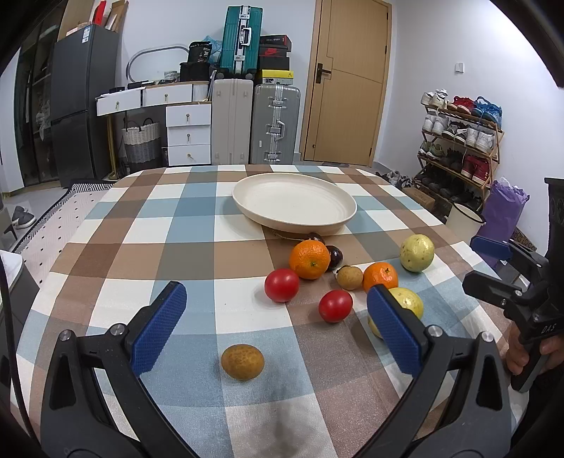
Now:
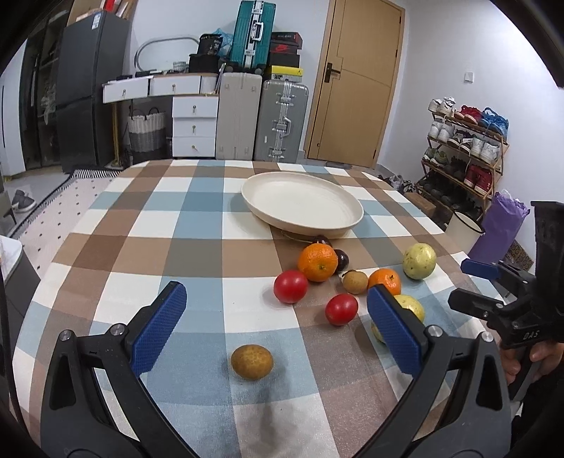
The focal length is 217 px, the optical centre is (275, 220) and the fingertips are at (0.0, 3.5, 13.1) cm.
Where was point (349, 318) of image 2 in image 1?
[344, 315]
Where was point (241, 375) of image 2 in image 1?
[231, 375]
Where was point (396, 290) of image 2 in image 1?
[392, 284]
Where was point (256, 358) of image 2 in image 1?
[245, 358]
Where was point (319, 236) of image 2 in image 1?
[311, 234]
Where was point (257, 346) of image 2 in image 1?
[247, 346]
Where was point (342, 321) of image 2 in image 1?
[337, 318]
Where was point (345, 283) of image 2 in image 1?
[339, 279]
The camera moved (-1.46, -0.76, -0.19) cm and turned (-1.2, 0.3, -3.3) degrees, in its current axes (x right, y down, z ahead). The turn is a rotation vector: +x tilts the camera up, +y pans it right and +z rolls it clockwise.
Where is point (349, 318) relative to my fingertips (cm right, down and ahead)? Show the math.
In image 1: (344, 315)
Lens distortion: too large to triangulate
Depth by eye ~ 19.9 cm
Right of the camera ~ 7.7 cm
Down from the camera ~ 10.1 cm
Offset = (right, down, depth) - fingertips = (7.7, 10.1, 19.9) - (0.0, 3.5, 13.1) = (7.7, 6.6, 6.8) cm
Between the fingers? no
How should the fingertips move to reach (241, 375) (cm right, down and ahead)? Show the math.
In image 1: (231, 375)
Lens distortion: too large to triangulate
Depth by eye ~ 14.3 cm
Right of the camera ~ -2.8 cm
Down from the camera ~ 12.6 cm
Offset = (right, down, depth) - fingertips = (-2.8, 12.6, 14.3) - (0.0, 3.5, 13.1) = (-2.8, 9.1, 1.2) cm
Between the fingers? no
